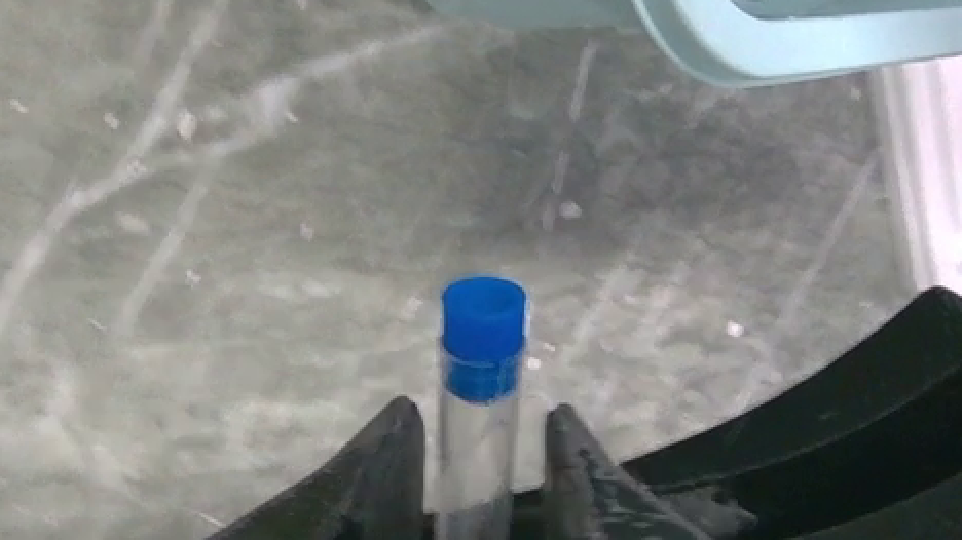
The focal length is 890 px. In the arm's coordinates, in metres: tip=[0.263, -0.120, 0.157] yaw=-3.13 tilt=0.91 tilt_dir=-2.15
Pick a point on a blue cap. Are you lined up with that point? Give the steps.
Blue cap: pixel (482, 300)
Where the gripper would land if it went straight down: (483, 411)
Offset right in the image: about -0.009 m
Offset up in the image: about 0.021 m
Image right, in the arm's axes = (cos(yaw), sin(yaw)) = (cos(-3.13), sin(-3.13)) = (-1.000, -0.012)
Image up, in the arm's axes = (-sin(yaw), cos(yaw)) = (0.012, -1.000)
Move = offset right * image right + offset up * image up = -0.009 * (-1.000, -0.012) + 0.021 * (0.012, -1.000) = (0.009, -0.021) m
Goal = tip + move = (0.263, -0.120) + (0.009, -0.021) = (0.272, -0.141) m
Length of the move = sqrt(0.009^2 + (-0.021)^2) = 0.023 m
Lined up (within 0.02 m)? 0.023 >= 0.02, so no
